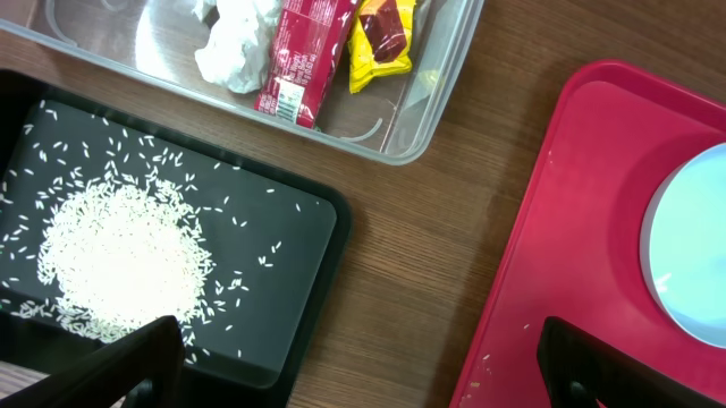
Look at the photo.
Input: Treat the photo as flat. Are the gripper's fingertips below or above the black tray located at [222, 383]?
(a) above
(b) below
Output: (a)
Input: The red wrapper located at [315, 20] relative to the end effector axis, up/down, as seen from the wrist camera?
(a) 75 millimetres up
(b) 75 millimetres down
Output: (a)
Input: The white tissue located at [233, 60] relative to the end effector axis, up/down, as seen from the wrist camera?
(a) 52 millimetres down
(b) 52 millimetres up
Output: (b)
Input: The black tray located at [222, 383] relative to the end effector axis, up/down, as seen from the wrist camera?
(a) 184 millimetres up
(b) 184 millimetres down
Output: (b)
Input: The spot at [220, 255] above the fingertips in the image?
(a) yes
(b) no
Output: (a)
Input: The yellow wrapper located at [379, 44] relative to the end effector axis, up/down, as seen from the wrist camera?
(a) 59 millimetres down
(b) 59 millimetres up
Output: (b)
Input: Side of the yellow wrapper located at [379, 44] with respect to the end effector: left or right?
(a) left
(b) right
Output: (b)
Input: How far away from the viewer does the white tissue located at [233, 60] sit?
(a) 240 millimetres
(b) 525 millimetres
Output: (a)
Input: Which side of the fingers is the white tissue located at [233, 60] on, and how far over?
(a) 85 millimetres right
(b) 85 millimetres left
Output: (b)
